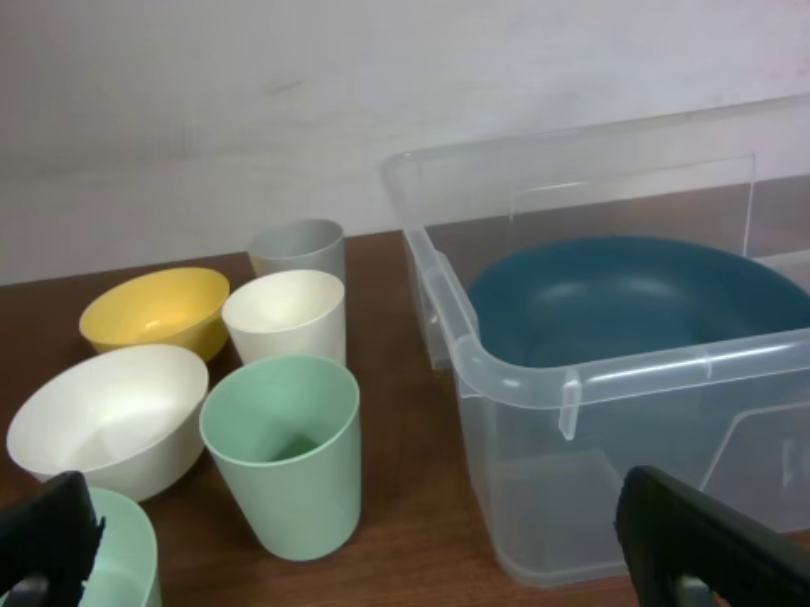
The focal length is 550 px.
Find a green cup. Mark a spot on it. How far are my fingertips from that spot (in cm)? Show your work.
Where the fingertips would meet: pixel (358, 498), depth ≈ 9.5 cm
Green cup: pixel (280, 424), depth ≈ 29.6 cm
Ahead = object depth − fingertip depth = 29.6 − 9.5 = 20.1 cm
Right of the fingertips ≈ -4.4 cm
Down from the fingertips ≈ 3.1 cm
Distance = √(ahead² + right² + down²) = √(20.1² + (-4.4)² + 3.1²) = 20.8 cm
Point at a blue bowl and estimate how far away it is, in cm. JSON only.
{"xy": [584, 300], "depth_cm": 41.1}
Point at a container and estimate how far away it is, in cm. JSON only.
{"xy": [760, 179], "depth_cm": 42.2}
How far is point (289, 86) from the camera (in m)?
0.537
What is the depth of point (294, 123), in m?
0.555
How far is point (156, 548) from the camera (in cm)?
22.8
